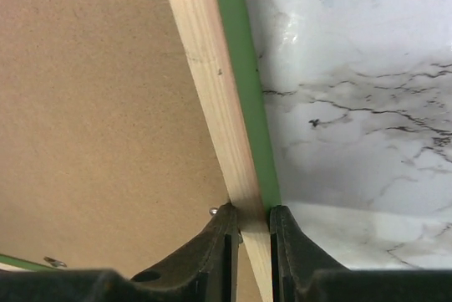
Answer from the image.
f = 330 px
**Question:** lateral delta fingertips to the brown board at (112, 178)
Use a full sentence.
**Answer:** The sideways correction needed to align the end effector with the brown board is 0.080 meters left.

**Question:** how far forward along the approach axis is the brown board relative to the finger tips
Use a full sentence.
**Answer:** The remaining forward travel before the fingers are even with the brown board is 0.031 meters.

